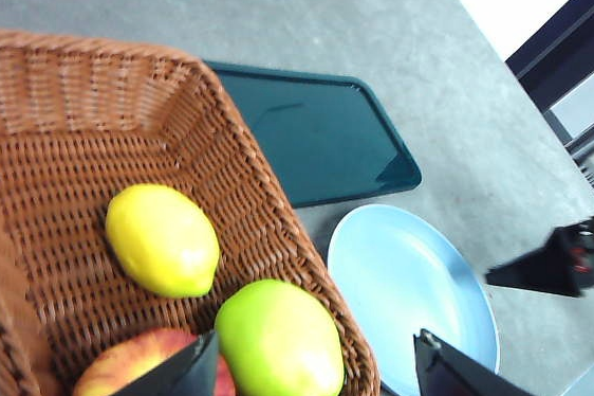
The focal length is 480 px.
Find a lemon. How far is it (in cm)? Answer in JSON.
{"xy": [163, 238], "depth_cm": 27.5}
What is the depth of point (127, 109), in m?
0.358
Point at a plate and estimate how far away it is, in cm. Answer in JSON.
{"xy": [405, 281], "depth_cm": 47.4}
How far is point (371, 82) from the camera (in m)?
0.637
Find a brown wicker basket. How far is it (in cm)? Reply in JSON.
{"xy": [80, 119], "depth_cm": 33.8}
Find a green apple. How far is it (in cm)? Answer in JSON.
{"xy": [280, 341], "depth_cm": 26.3}
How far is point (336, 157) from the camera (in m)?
0.509
